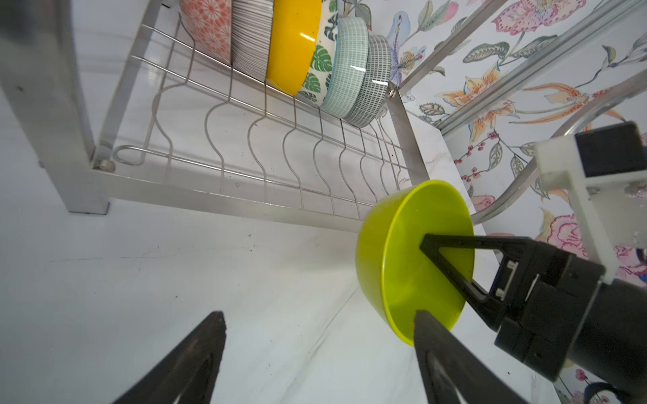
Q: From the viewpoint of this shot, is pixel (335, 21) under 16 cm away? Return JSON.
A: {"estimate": false}
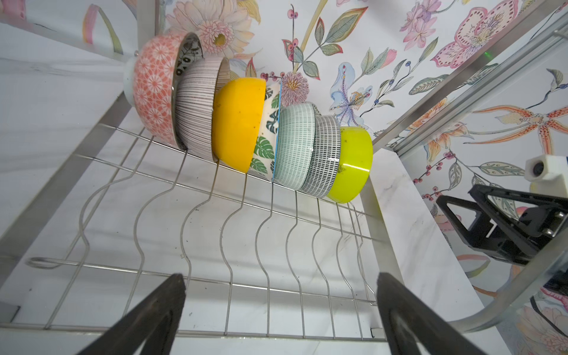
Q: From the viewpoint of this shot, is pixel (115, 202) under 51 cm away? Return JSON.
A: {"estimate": true}
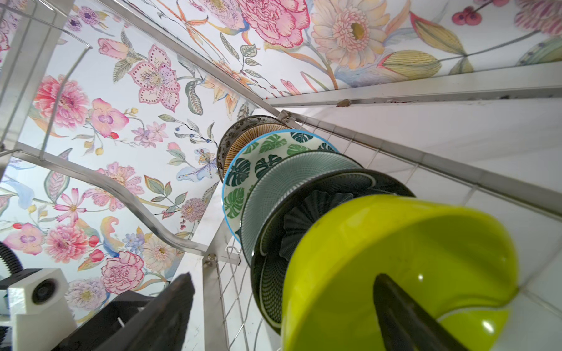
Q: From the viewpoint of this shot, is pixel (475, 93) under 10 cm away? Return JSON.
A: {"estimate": false}
